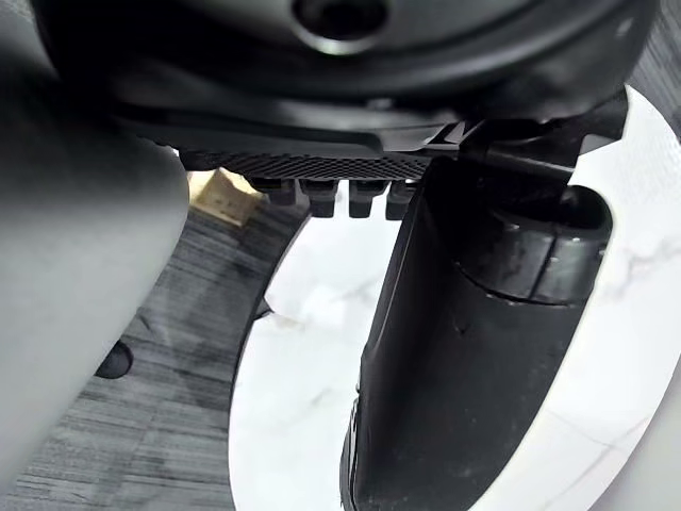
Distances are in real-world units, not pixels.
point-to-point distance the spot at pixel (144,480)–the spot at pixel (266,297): 0.682m
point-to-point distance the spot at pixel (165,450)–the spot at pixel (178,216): 0.766m
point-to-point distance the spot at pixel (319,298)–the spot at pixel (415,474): 0.218m
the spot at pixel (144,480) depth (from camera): 0.660m
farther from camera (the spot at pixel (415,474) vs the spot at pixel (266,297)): the spot at pixel (266,297)
